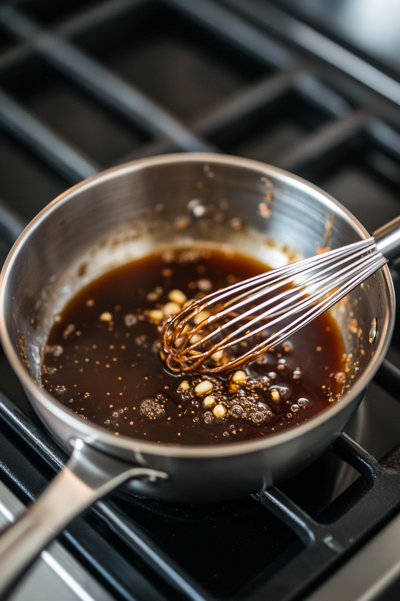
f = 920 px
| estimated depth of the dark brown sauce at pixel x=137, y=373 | 448 millimetres |
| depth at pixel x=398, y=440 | 430 millimetres |
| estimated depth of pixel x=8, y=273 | 414 millimetres |
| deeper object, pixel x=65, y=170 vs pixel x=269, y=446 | pixel x=65, y=170 |
